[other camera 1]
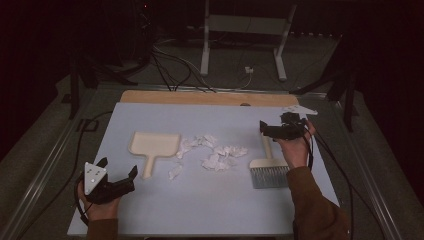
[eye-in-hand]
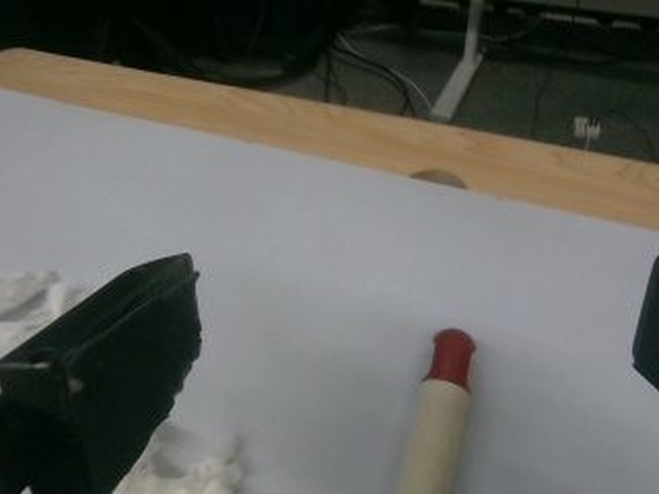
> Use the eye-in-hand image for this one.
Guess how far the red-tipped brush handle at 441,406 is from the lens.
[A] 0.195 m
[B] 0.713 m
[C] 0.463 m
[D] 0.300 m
[A] 0.195 m
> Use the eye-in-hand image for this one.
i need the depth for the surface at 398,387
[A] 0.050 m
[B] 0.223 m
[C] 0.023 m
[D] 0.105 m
[B] 0.223 m
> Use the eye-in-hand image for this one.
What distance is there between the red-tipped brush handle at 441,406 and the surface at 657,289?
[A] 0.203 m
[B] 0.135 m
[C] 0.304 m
[B] 0.135 m
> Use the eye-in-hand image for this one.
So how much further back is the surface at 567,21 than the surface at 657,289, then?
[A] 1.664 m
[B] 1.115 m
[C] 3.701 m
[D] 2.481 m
[A] 1.664 m
